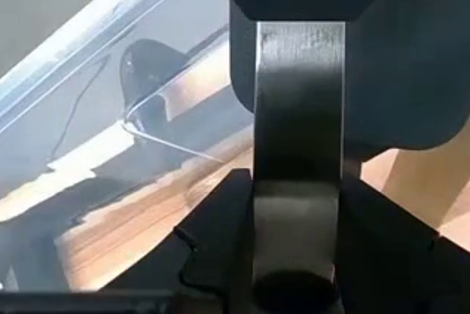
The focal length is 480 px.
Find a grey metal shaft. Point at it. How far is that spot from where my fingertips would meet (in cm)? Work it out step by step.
Where the fingertips would meet: pixel (291, 203), depth ≈ 11.0 cm
Grey metal shaft: pixel (298, 101), depth ≈ 8.6 cm
Ahead = object depth − fingertip depth = 8.6 − 11.0 = -2.4 cm
Right of the fingertips ≈ -0.1 cm
Down from the fingertips ≈ -2.2 cm
Distance = √(ahead² + right² + down²) = √((-2.4)² + (-0.1)² + (-2.2)²) = 3.3 cm
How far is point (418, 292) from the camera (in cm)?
6.1
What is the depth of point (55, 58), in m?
0.144
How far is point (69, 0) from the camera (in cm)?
146.4
